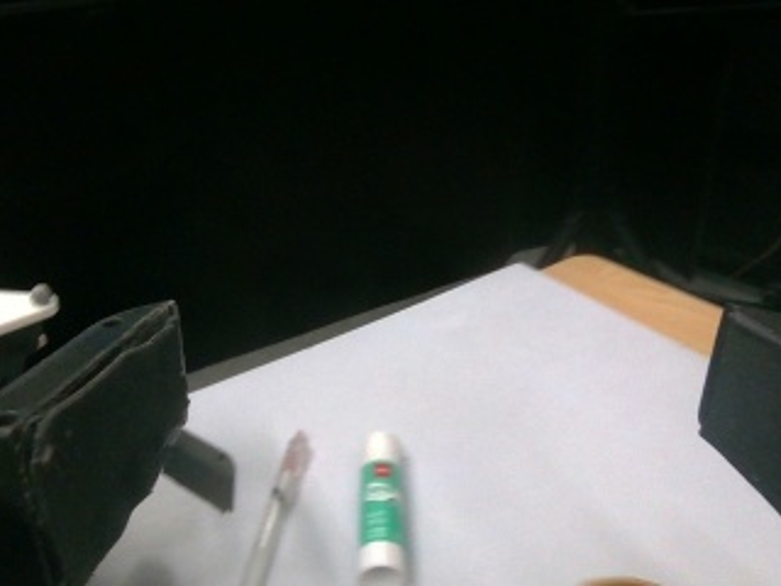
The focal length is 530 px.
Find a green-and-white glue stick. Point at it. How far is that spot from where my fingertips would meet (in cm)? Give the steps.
Where the fingertips would meet: at (429, 323), depth ≈ 11.2 cm
Green-and-white glue stick: at (384, 501), depth ≈ 30.6 cm
Ahead = object depth − fingertip depth = 30.6 − 11.2 = 19.4 cm
Right of the fingertips ≈ -1.0 cm
Down from the fingertips ≈ 11.4 cm
Straight-line distance = √(ahead² + right² + down²) = √(19.4² + (-1.0)² + 11.4²) = 22.5 cm
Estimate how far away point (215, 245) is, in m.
1.056
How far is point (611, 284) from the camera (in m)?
0.551
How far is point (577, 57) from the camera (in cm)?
131.8
